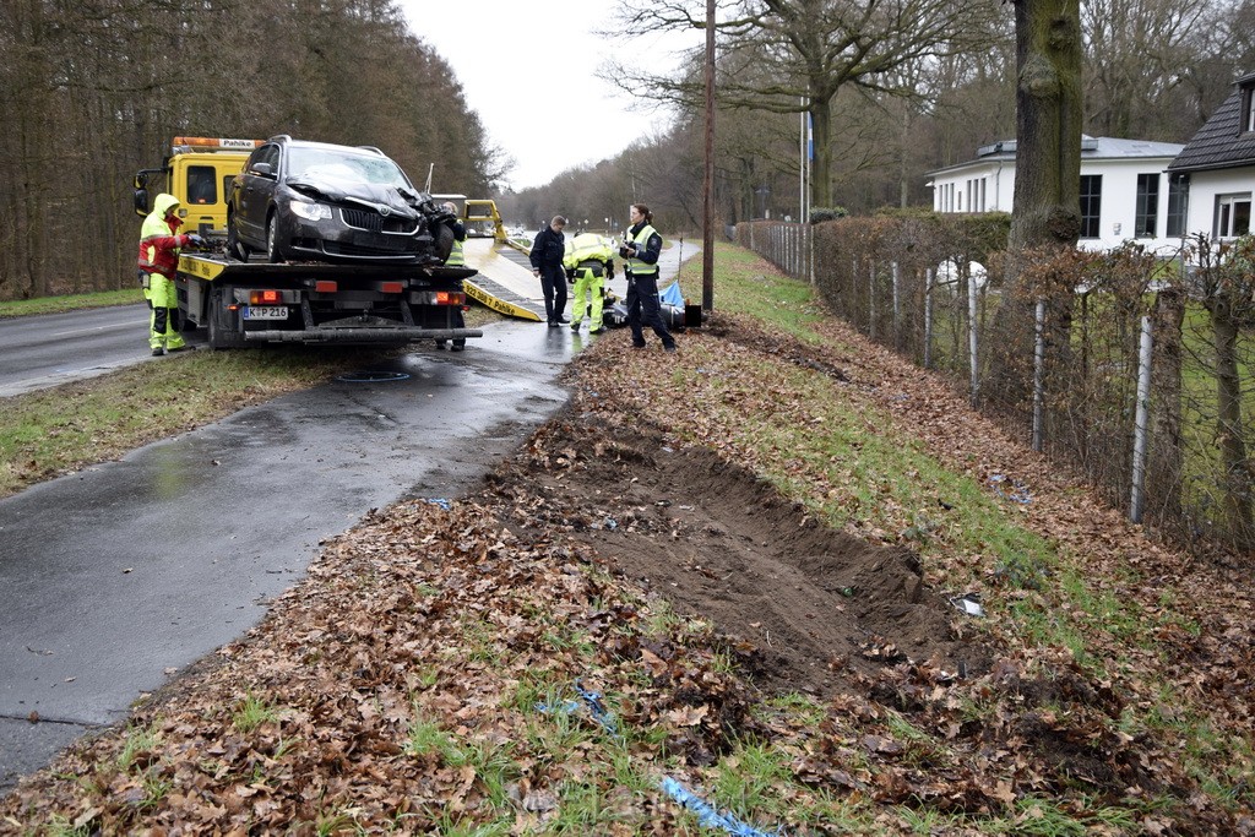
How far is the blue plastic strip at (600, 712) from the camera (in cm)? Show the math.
Opposite edges: (580, 681), (617, 737)
Real size ≈ 28.5 cm
Size in pixels = √((617 - 580)² + (737 - 681)²) = 67 px
Focal length ≈ 1120 px
Distance = focal length × real size / size in pixels = 1120 × 28.5 / 67 = 476.4 cm
